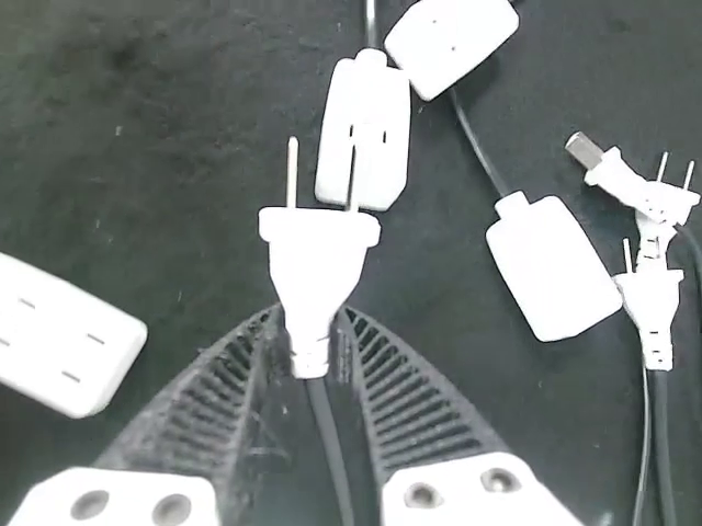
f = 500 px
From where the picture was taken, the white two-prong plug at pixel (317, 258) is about eleven centimetres away.
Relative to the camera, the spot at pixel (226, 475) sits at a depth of eight centimetres.
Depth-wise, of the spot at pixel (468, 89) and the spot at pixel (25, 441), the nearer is the spot at pixel (25, 441).
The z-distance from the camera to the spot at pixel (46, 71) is seventeen centimetres.
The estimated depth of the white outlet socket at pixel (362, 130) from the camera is seventeen centimetres.
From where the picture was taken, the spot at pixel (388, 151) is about seventeen centimetres away.
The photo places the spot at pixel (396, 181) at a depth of seventeen centimetres.
